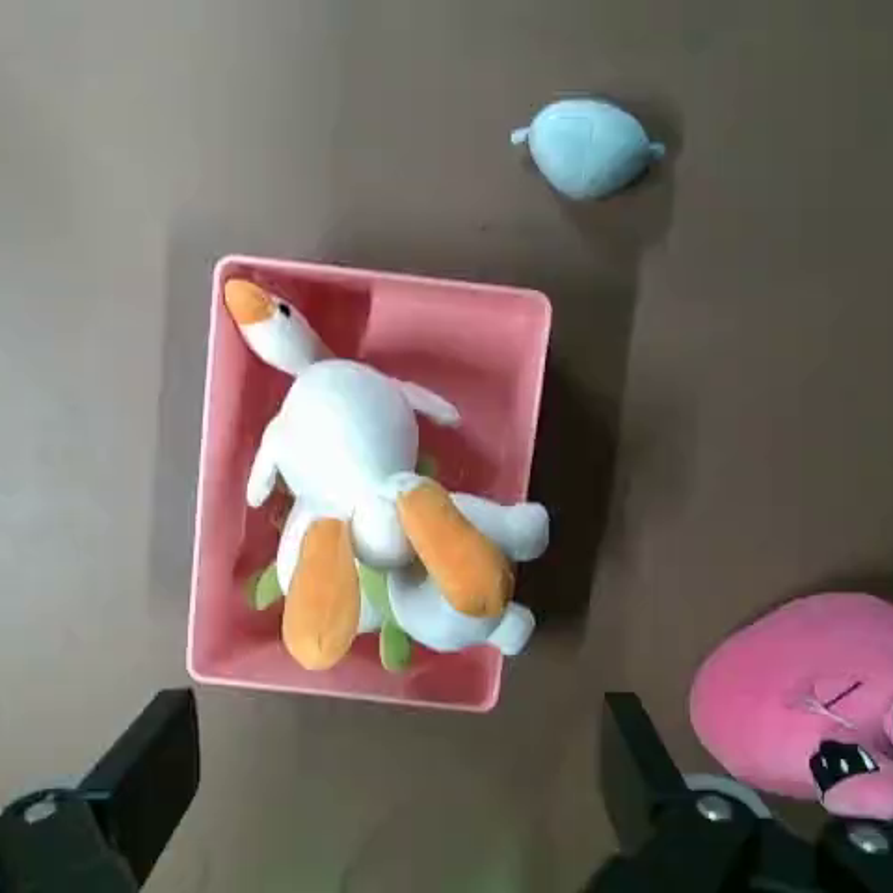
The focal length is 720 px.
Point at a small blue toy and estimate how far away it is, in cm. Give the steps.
Pixel: (592, 147)
Edges: (551, 104), (625, 185)
Size in pixels = sqrt((625 - 551)^2 + (185 - 104)^2) = 110 px
Actual size ≈ 8.4 cm
Distance from the camera = focal length * actual size / size in pixels = 720 * 8.4 / 110 = 55.0 cm
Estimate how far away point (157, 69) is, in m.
0.58
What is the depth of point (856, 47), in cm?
58.1
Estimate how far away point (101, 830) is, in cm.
10.5
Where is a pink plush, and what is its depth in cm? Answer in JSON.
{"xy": [819, 702], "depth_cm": 53.2}
